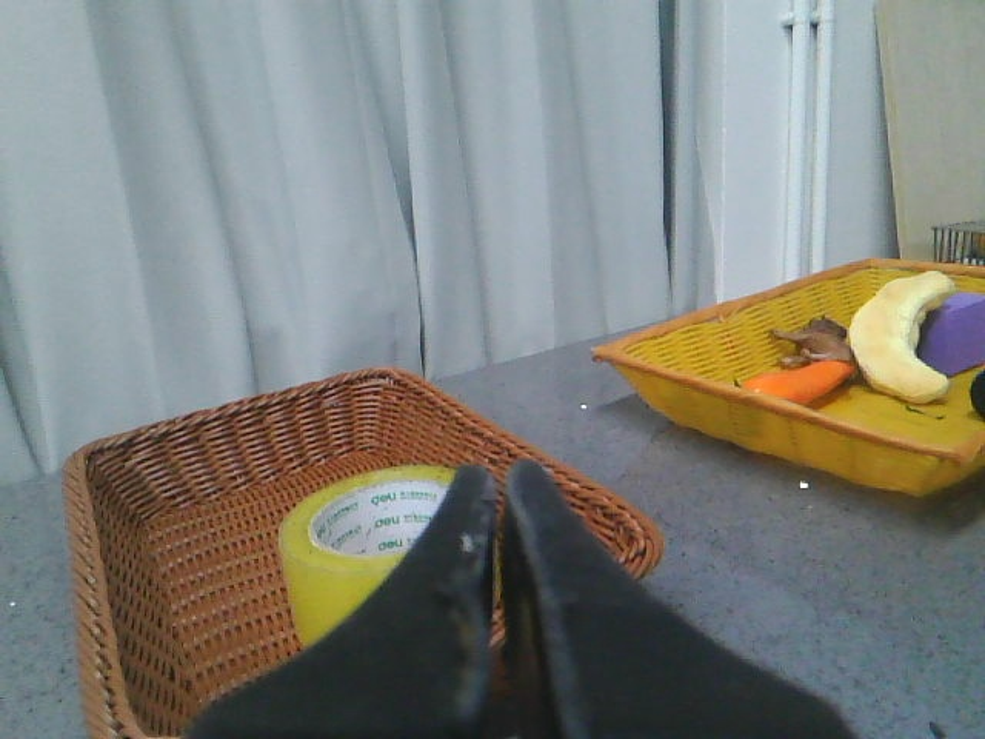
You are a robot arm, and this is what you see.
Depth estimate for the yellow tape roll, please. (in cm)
41.4
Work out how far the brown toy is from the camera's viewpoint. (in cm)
69.0
